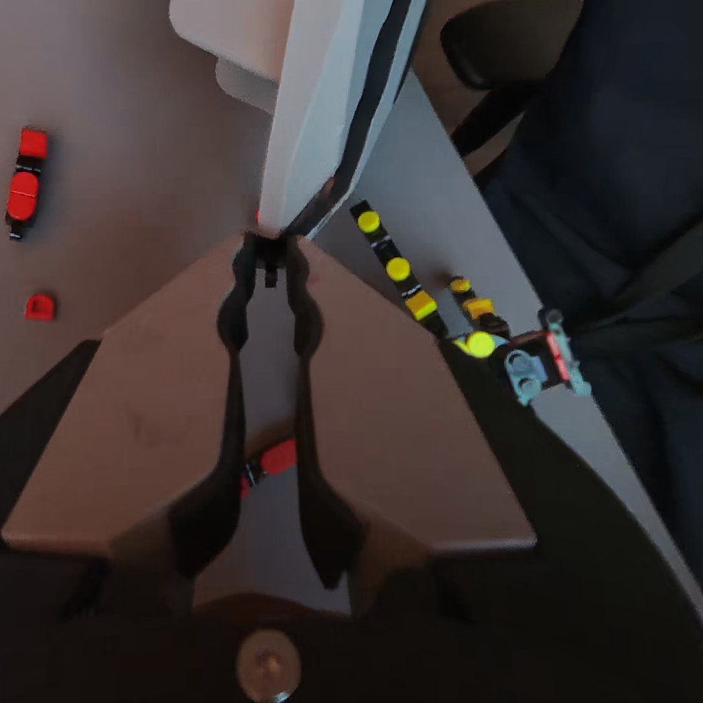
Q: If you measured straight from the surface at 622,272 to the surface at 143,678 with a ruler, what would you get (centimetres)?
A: 30.7 centimetres
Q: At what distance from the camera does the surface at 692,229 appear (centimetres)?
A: 26.3 centimetres
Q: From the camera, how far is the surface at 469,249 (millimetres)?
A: 276 millimetres
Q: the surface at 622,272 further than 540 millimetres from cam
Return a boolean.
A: false
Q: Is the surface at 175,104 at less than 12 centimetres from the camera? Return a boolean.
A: false
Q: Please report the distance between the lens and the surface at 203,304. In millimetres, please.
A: 100 millimetres
